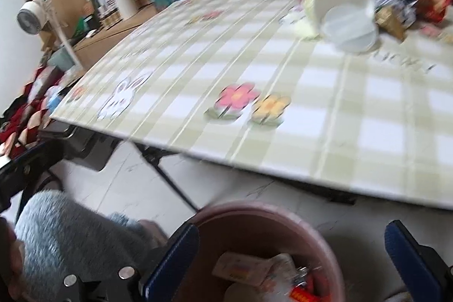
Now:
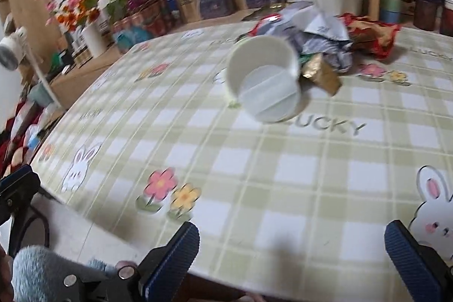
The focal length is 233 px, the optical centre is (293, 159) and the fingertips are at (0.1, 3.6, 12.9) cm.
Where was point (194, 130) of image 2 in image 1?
[270, 54]
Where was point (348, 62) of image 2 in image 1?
[411, 18]
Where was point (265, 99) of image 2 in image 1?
[348, 31]
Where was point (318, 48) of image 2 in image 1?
[386, 2]
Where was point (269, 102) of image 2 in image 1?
[353, 34]
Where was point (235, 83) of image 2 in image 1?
[320, 14]
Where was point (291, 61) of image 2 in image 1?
[368, 5]
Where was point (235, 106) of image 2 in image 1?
[311, 39]
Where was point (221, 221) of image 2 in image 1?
[318, 125]
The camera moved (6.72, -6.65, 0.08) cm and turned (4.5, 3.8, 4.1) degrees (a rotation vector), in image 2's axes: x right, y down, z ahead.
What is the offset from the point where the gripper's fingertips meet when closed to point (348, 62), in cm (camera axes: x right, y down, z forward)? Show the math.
In image 1: (411, 18)
Lens distortion: too large to triangulate
Depth by eye ≈ 28.8 cm
Right of the camera ≈ 7.4 cm
Down from the camera ≈ -13.0 cm
From the fingertips = (right, down, depth) - fingertips = (7.4, -13.0, 28.8) - (0.1, 3.6, 12.9) = (7.3, -16.6, 15.9) cm
Would the fingertips close on that exact spot? no
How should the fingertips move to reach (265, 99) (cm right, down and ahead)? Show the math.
In image 1: (348, 31)
Lens distortion: too large to triangulate
Depth by eye ≈ 24.8 cm
Right of the camera ≈ -3.1 cm
Down from the camera ≈ -6.6 cm
From the fingertips = (right, down, depth) - fingertips = (-3.1, -6.6, 24.8) - (0.1, 3.6, 12.9) = (-3.2, -10.2, 11.9) cm
Would the fingertips close on that exact spot? no
